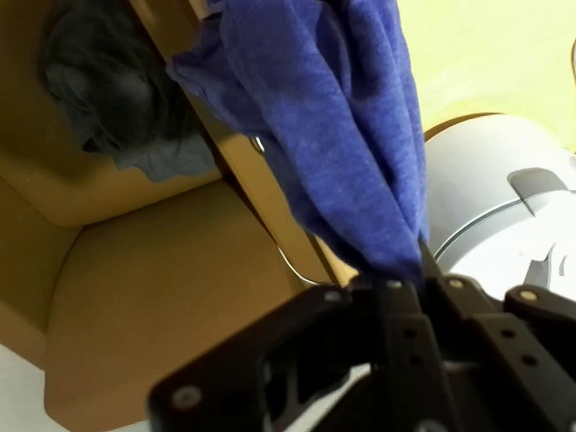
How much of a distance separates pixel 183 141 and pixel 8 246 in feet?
1.487

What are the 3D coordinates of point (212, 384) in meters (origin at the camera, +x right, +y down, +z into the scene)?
(-0.015, 0.034, 0.089)

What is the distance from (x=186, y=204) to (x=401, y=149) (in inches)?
37.87

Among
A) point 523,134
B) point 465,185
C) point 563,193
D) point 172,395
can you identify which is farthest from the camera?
point 523,134

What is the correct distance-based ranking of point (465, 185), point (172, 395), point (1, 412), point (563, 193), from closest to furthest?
point (172, 395), point (563, 193), point (465, 185), point (1, 412)

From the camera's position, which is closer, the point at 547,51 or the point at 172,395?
the point at 172,395

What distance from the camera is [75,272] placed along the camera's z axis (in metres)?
1.051

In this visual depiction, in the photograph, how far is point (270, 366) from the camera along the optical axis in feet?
0.316

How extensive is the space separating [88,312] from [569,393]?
3.336 feet

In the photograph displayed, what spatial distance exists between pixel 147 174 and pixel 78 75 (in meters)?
0.257

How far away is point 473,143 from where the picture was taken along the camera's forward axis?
1.807 ft

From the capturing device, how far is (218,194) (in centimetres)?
104.0

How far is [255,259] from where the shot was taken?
35.04 inches

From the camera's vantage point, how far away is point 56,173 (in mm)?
1023

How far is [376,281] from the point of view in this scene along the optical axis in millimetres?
132

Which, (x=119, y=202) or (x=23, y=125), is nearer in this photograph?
(x=23, y=125)

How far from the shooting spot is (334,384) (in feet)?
0.396

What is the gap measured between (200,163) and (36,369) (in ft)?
1.979

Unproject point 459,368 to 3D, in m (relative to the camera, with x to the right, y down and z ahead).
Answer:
(0.038, 0.034, 0.095)

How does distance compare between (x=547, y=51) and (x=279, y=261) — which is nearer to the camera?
(x=547, y=51)

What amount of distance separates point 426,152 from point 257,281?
1.391 feet

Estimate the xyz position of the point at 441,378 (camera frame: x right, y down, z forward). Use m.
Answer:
(0.029, 0.030, 0.080)

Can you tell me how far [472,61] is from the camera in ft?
1.895
